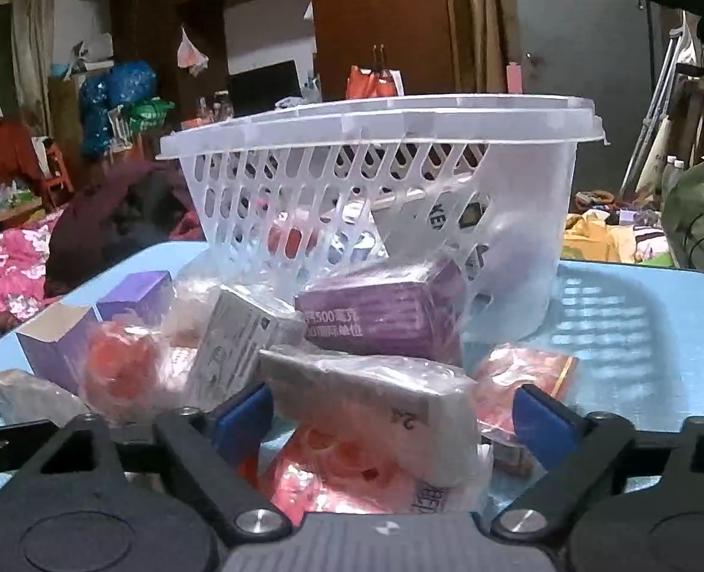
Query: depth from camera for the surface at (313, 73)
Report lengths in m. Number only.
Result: 2.90
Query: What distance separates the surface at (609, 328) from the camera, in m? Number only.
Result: 0.24
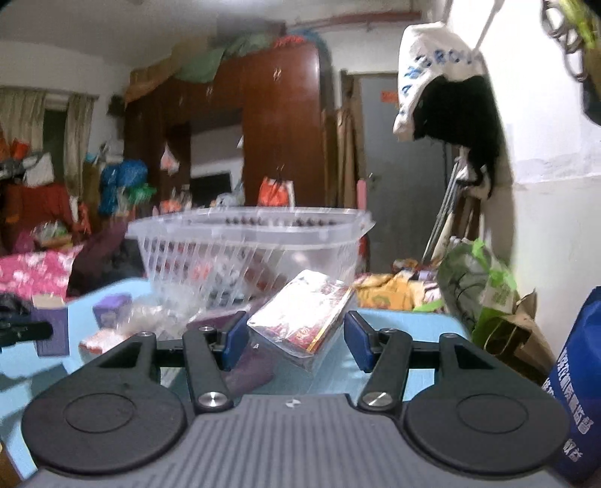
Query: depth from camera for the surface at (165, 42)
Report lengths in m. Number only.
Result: 2.71
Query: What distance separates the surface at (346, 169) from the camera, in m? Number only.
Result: 2.61
